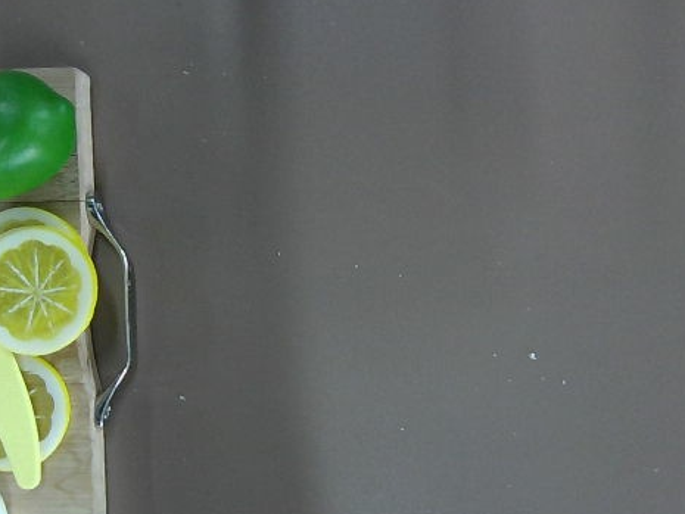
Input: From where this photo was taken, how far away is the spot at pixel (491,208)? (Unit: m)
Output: Roughly 0.338 metres.
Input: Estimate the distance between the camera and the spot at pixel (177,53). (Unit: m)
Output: I'd estimate 0.339 metres.
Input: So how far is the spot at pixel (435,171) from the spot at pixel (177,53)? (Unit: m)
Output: Roughly 0.142 metres in a straight line.
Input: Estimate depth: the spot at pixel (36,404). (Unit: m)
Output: I'd say 0.326 metres.
